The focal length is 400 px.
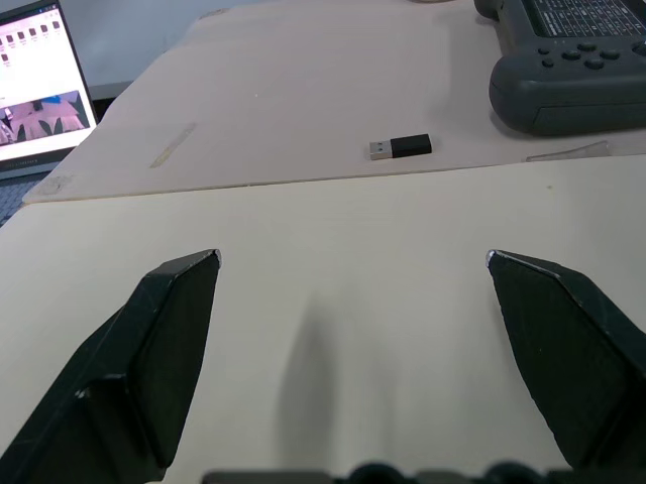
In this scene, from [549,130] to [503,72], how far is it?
0.125 ft

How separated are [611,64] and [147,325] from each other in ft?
0.731

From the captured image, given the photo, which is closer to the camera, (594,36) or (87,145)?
(594,36)

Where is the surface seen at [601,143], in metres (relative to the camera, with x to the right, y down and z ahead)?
(0.137, -0.050, 0.194)

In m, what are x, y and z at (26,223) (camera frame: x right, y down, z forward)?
(-0.195, -0.014, 0.257)

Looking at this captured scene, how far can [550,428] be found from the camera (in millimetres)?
76

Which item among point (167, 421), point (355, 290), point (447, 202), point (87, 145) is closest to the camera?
point (167, 421)

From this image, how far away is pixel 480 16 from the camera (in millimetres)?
332

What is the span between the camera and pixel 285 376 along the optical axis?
137mm

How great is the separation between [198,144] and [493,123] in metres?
0.194

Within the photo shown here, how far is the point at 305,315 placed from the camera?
15.4 cm

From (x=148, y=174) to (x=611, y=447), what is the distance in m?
0.274

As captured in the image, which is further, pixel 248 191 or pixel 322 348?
pixel 248 191

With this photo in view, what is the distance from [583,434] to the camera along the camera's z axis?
6.7 cm

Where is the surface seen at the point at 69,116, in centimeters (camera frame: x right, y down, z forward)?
(-39.6, -19.9, 60.9)

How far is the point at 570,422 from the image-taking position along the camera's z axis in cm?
7.1

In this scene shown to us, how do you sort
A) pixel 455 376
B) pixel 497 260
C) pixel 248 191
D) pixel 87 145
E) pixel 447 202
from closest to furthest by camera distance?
pixel 497 260
pixel 455 376
pixel 447 202
pixel 248 191
pixel 87 145

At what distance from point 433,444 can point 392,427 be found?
1.3 cm

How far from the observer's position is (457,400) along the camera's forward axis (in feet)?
0.387

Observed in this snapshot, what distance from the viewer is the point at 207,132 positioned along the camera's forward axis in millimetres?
294

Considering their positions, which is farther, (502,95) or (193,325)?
(502,95)

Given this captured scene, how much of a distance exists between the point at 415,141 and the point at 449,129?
23 mm

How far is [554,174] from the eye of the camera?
0.185 meters
